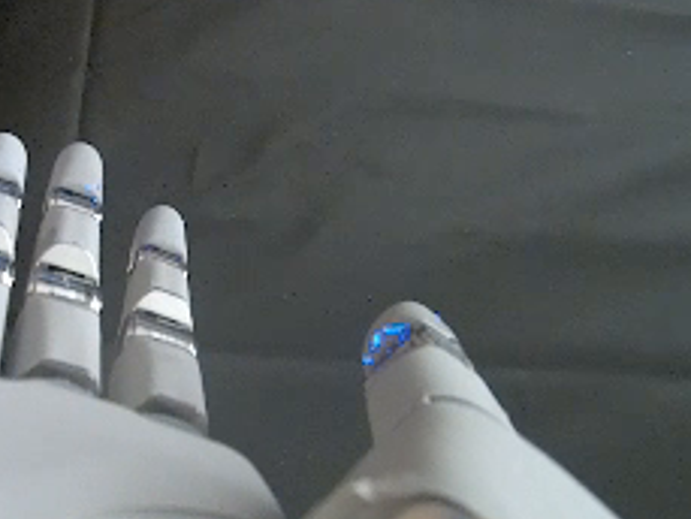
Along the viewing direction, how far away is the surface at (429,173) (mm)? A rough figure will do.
roughly 584 millimetres
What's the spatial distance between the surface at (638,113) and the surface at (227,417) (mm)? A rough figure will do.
roughly 419 millimetres
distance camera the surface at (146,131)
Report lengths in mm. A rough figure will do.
roughly 496 millimetres
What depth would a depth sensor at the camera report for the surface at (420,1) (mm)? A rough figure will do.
roughly 586 millimetres
